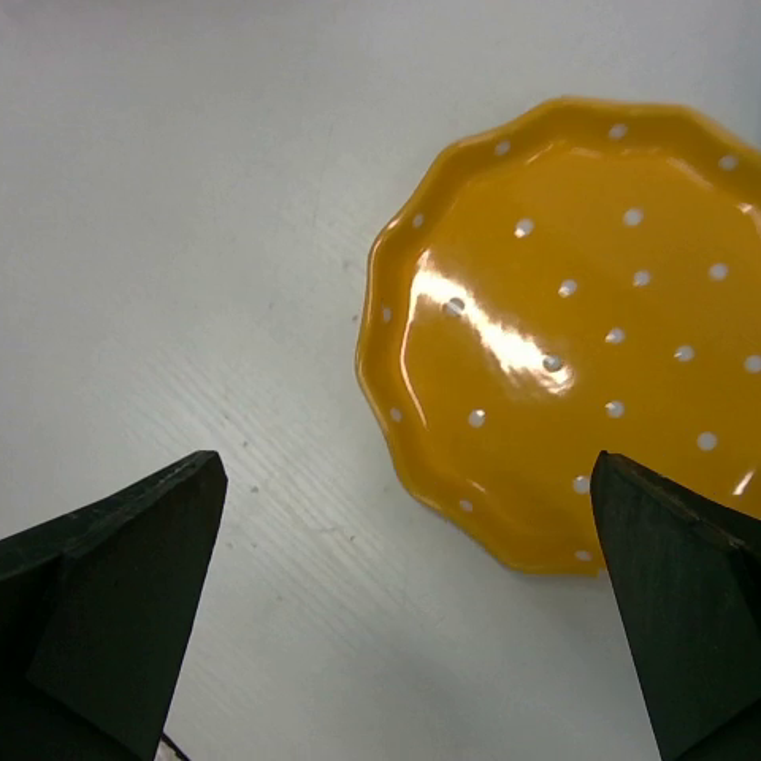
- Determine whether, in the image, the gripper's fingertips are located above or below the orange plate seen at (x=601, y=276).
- In the image, the gripper's fingertips are below the orange plate seen at (x=601, y=276).
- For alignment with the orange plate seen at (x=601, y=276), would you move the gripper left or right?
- The answer is right.
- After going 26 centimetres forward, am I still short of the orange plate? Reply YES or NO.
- NO
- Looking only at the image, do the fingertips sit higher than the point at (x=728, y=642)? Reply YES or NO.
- YES.
